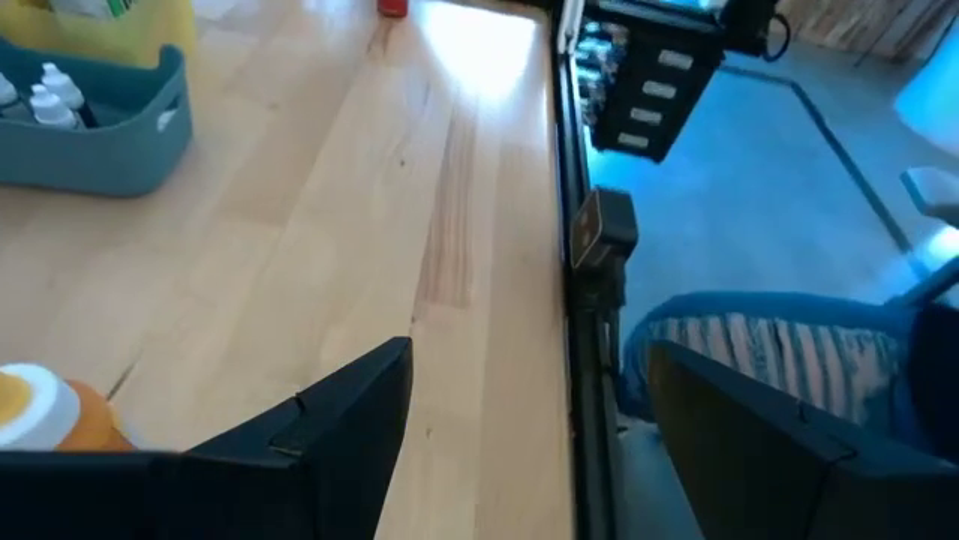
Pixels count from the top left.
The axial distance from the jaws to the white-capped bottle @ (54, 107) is 21 cm.
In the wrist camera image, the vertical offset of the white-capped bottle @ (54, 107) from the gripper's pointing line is 5 cm up.
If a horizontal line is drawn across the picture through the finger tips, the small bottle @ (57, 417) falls below it.
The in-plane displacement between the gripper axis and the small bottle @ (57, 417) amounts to 14 cm left and 3 cm down.
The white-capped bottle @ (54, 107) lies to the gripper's left.
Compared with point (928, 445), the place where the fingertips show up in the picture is higher.
